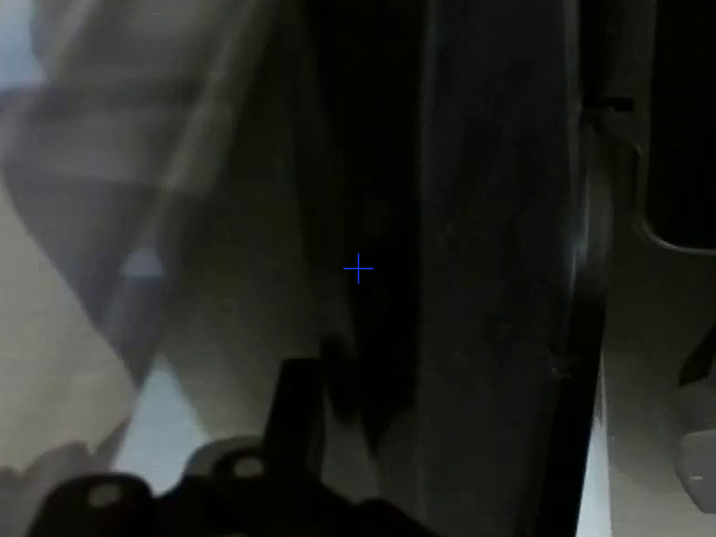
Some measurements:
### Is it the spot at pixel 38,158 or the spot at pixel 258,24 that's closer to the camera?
spot at pixel 38,158

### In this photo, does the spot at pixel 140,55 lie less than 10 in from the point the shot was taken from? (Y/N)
Y

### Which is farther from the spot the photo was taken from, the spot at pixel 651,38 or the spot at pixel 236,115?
spot at pixel 651,38

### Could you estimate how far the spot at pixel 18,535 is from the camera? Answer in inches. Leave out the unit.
5

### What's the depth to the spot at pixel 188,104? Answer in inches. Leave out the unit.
7

